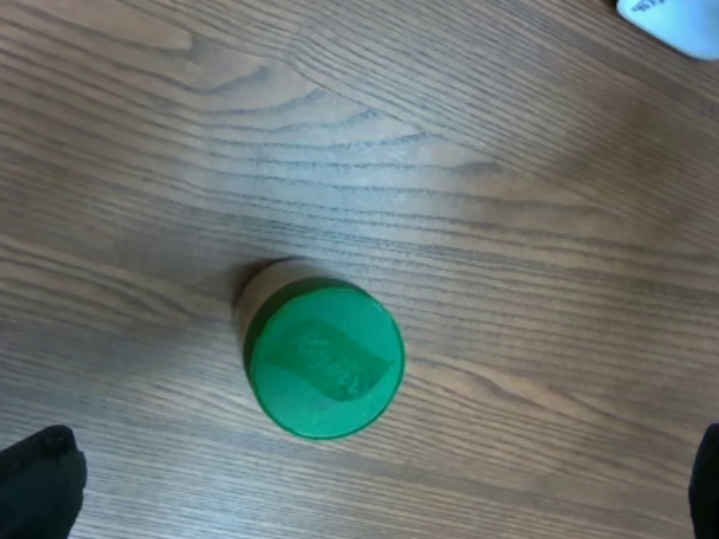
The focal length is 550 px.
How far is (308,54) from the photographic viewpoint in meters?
0.29

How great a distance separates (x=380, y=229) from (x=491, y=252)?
7.3cm

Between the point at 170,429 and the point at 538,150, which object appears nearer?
the point at 170,429

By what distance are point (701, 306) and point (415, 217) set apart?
0.746 ft

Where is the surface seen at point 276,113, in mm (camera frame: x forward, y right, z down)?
(286, -44, -82)

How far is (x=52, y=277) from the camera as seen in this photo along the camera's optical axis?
0.874 feet

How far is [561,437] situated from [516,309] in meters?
0.10

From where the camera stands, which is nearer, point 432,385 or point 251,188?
point 251,188

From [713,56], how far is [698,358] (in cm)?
20.5

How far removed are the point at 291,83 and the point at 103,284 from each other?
142mm

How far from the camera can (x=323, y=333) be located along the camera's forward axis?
0.22m

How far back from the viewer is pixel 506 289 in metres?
0.34

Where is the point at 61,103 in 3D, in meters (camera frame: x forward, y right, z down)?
(0.257, -0.143, -0.080)

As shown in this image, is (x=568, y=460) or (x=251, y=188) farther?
(x=568, y=460)

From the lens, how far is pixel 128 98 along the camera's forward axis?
26.5 cm

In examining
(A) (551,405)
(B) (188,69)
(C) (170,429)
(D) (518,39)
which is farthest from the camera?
(A) (551,405)

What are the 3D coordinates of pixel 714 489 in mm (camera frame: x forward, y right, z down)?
(88, 57, 35)

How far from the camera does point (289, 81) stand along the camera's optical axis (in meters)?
0.28

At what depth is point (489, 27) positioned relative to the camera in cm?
31.3

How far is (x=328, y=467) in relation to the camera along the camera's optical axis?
1.060 ft

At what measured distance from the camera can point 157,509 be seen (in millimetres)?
298

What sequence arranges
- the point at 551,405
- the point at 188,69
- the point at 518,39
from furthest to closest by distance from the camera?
the point at 551,405
the point at 518,39
the point at 188,69

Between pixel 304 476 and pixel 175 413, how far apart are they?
0.276ft
